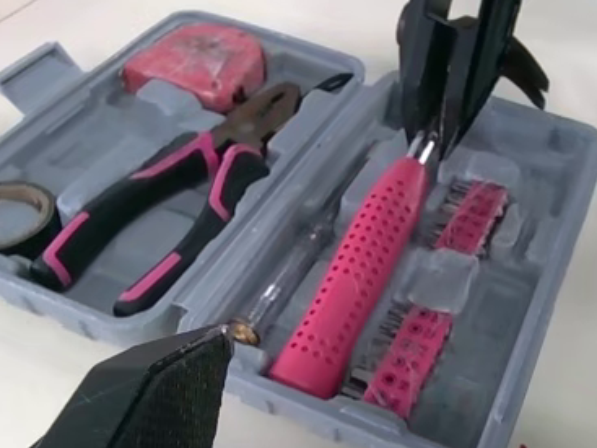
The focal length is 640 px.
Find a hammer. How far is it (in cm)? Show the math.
Position in the image: (357, 259)
Endpoints: (337, 249), (389, 278)
Apparent size = √((389 - 337)² + (278 - 249)²) = 60 px
Physical size ≈ 2.3 cm
Depth = focal length × physical size / apparent size = 640 × 2.3 / 60 = 24.5 cm
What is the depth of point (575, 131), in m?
0.313
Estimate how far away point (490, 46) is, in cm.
24.9
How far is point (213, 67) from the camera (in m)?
0.320
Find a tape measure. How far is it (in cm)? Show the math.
Position in the image: (197, 59)
Endpoints: (142, 50), (265, 78)
Apparent size = √((265 - 142)² + (78 - 50)²) = 126 px
Physical size ≈ 6.4 cm
Depth = focal length × physical size / apparent size = 640 × 6.4 / 126 = 32.5 cm
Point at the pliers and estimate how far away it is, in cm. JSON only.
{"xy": [231, 186], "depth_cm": 27.5}
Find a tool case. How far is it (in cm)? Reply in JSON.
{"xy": [357, 422], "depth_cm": 20.5}
